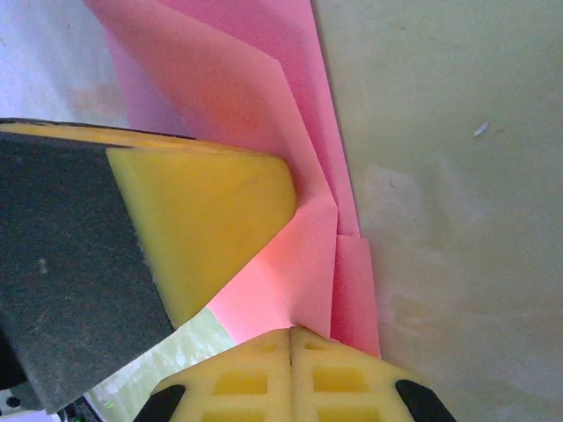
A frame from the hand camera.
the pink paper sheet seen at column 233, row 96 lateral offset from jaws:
0.015 metres left
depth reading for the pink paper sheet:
0.093 metres
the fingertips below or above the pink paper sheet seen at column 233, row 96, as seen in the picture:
below
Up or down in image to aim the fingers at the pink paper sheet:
up
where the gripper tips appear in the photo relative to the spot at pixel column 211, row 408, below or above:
above
